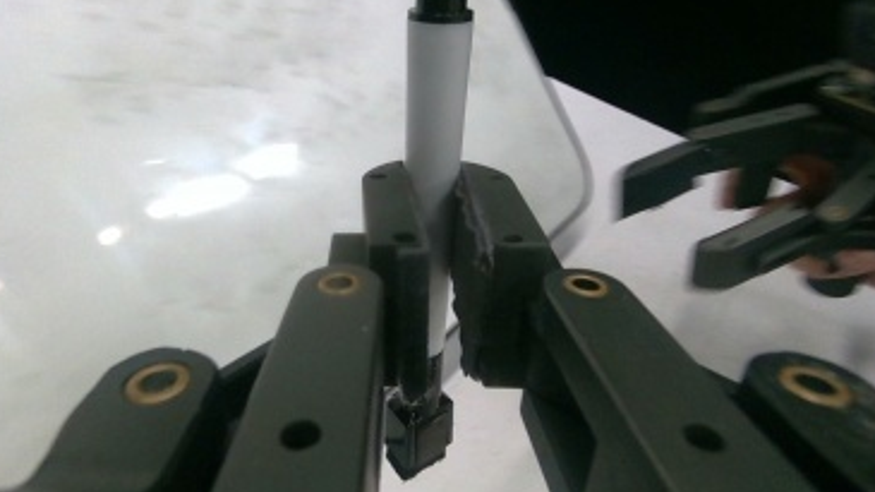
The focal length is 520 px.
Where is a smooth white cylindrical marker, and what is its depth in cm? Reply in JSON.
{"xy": [442, 13], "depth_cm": 9.1}
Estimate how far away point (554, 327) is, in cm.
7.6
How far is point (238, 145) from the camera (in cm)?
20.8
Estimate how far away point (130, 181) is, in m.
0.181
